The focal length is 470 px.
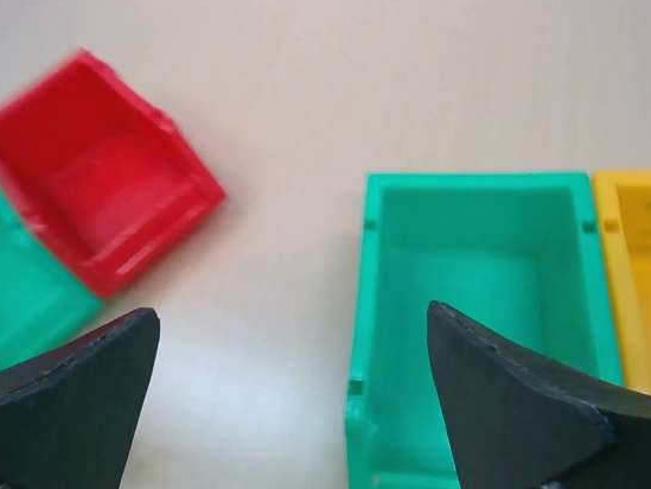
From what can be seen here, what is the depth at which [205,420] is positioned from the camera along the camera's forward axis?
30.3 centimetres

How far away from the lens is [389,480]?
22.9cm

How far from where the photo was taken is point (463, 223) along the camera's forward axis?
0.294m

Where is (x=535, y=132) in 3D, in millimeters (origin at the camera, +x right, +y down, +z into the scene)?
(161, -86, 367)

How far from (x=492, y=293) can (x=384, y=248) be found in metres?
0.080

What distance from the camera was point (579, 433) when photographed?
67 mm

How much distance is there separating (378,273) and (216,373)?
5.63 inches

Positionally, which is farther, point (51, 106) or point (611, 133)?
point (51, 106)

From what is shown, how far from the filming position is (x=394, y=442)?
0.907 feet

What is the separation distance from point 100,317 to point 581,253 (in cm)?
32.7

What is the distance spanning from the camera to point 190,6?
51.6 centimetres

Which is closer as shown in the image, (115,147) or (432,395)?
(432,395)

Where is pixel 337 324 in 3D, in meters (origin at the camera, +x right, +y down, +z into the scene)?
(0.008, 0.055, 0.320)

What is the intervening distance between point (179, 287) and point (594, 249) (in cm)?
27.3

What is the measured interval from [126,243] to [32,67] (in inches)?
13.09

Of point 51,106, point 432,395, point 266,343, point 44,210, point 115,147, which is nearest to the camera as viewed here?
point 432,395

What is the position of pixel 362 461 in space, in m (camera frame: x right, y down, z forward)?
(0.018, 0.104, 0.222)

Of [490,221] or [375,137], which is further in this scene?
[375,137]

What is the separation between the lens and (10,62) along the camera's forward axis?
0.528 m

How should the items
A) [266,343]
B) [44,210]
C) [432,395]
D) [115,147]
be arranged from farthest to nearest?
[115,147]
[44,210]
[266,343]
[432,395]

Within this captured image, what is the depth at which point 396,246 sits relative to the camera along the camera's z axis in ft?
1.079

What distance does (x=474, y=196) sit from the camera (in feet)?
0.883

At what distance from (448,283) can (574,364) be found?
0.312 ft
